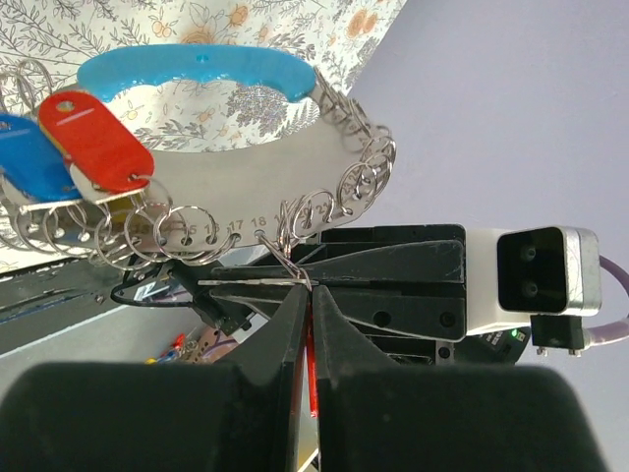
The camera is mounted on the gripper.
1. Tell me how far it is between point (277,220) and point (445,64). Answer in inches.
Approx. 24.6 in.
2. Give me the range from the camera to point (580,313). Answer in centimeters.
Approx. 17.5 cm.
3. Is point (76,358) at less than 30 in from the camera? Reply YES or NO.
YES.
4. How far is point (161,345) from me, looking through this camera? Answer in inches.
Approx. 30.9 in.
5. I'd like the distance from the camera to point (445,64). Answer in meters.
Approx. 0.656 m.
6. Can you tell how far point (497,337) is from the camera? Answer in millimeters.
Approx. 256 mm.
